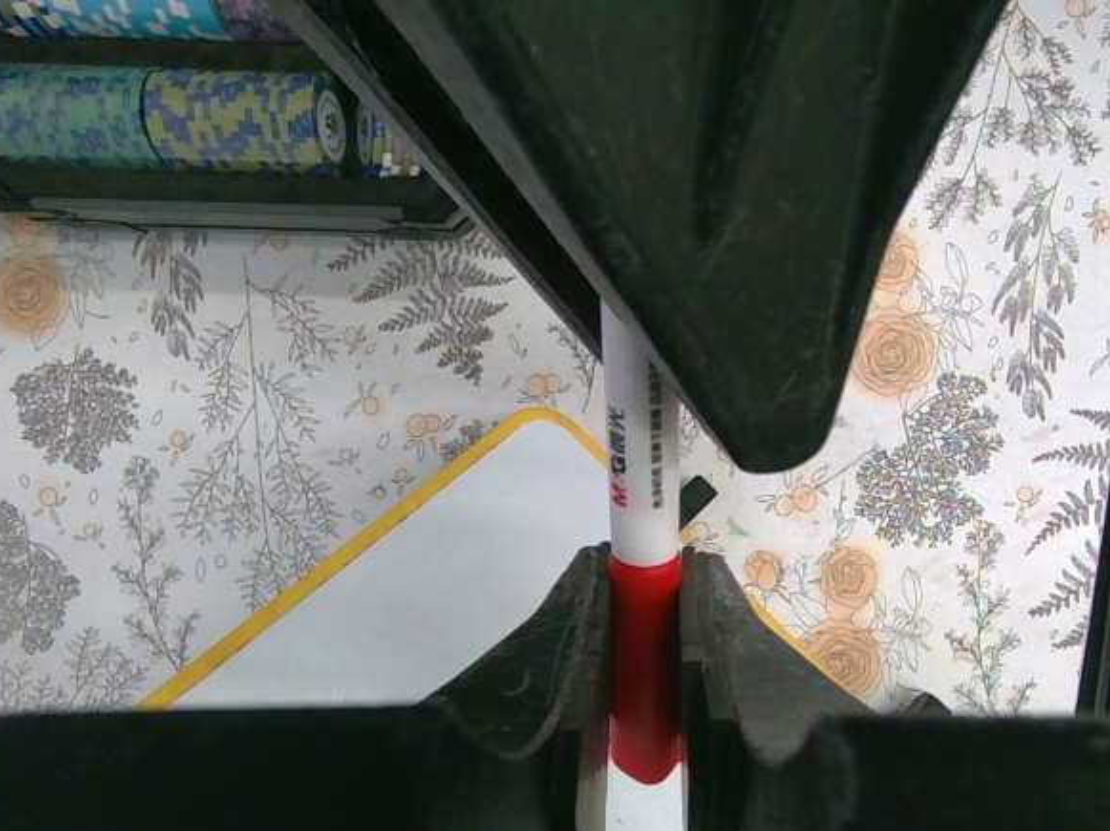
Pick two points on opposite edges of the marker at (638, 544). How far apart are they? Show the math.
Physical span ≈ 1.0 cm
Edges: (613, 545), (681, 544)
Span in the image = sqrt((681 - 613)^2 + (545 - 544)^2) = 68 px
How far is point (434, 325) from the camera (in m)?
0.385
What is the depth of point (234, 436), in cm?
39.2
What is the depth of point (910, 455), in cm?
38.2
